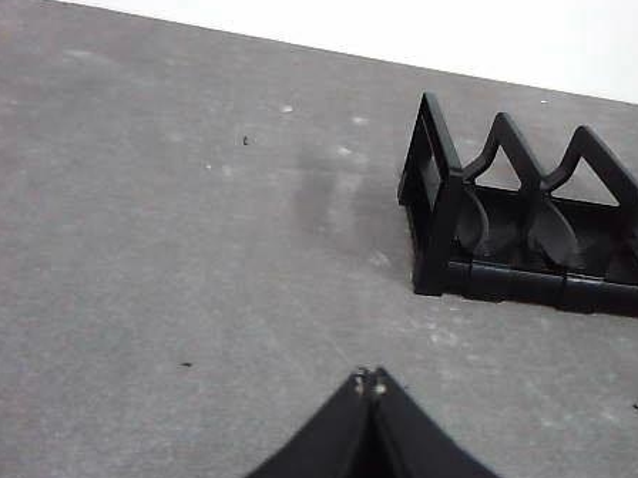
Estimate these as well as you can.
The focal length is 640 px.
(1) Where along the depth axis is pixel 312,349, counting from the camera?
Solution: Maybe 31.2 cm.
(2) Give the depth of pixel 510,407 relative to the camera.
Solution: The camera is 29.8 cm from pixel 510,407.
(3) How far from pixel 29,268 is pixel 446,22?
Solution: ~54.4 cm
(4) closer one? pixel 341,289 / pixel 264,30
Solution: Pixel 341,289, by the look of it.
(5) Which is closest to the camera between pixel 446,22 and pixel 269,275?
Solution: Pixel 269,275 is closer.
